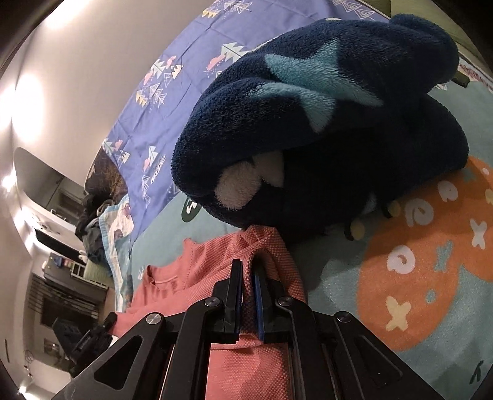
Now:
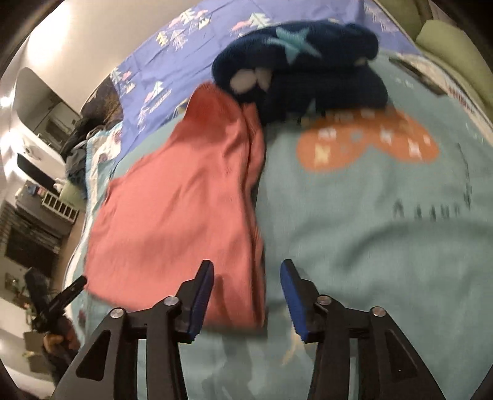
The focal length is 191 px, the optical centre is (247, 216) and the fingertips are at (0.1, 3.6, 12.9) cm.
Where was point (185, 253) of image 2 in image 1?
out of view
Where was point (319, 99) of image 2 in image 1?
[377, 187]
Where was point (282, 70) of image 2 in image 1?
[302, 147]
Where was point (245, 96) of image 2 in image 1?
[249, 208]
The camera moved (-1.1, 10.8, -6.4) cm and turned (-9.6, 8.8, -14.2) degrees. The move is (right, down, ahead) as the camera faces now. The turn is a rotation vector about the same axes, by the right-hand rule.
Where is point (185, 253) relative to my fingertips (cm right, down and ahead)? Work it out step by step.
In image 1: out of view, so can't triangulate
Estimated depth ≈ 15.6 cm
Right of the camera ≈ -5.3 cm
Down from the camera ≈ 3.2 cm
From the fingertips = (right, down, depth) − fingertips = (-5.3, 3.2, 15.6) − (0.1, 3.6, 12.9) = (-5.4, -0.4, 2.7) cm
Would closing now pinch that exact spot? no
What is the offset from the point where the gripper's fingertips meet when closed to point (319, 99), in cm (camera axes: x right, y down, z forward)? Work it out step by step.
In image 1: (377, 187)
Lens distortion: too large to triangulate
Estimated depth ≈ 15.9 cm
Right of the camera ≈ 7.5 cm
Down from the camera ≈ -12.1 cm
From the fingertips = (right, down, depth) − fingertips = (7.5, -12.1, 15.9) − (0.1, 3.6, 12.9) = (7.4, -15.7, 3.0) cm
Would closing now pinch that exact spot? no
